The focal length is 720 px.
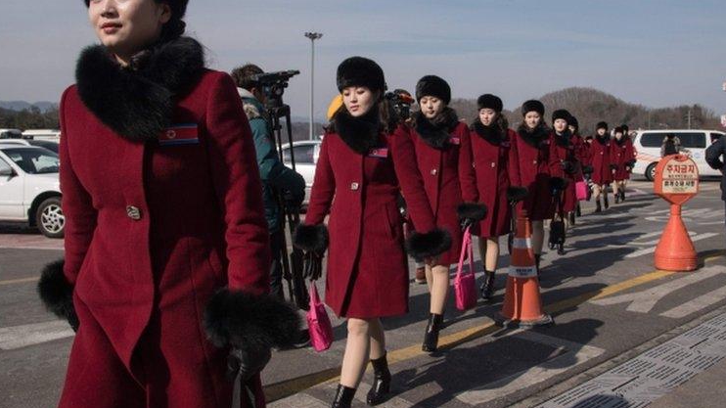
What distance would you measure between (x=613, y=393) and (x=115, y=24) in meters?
3.57

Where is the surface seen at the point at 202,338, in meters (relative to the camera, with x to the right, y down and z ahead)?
(-0.45, 0.37, 2.00)

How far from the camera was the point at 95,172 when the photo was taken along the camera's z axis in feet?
6.68

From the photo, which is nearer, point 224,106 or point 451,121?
point 224,106

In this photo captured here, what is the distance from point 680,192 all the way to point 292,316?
748 centimetres

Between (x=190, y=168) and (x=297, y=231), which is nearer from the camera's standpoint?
(x=190, y=168)

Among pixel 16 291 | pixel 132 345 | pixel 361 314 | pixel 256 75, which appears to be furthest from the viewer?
pixel 16 291

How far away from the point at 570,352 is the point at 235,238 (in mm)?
3747

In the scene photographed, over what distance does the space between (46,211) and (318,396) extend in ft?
28.7

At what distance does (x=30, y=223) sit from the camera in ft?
38.5

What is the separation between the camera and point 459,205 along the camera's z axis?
5.45m

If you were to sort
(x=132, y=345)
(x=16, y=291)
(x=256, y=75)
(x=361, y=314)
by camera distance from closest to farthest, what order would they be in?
(x=132, y=345) → (x=361, y=314) → (x=256, y=75) → (x=16, y=291)

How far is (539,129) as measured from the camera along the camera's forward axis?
8.08m

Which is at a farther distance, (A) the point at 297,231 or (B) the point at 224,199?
(A) the point at 297,231

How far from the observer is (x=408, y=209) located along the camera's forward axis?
4197 millimetres

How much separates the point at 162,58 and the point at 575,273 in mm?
6985

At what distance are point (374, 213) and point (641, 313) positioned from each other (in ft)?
11.3

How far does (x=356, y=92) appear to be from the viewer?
13.0 ft

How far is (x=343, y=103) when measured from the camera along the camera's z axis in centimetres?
410

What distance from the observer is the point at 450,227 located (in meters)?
5.56

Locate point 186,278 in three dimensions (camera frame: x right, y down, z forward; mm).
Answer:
(-493, 207, 2011)

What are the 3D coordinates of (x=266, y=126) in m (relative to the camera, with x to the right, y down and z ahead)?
(-0.62, -0.50, 4.64)

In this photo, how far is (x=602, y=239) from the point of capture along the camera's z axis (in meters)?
11.0
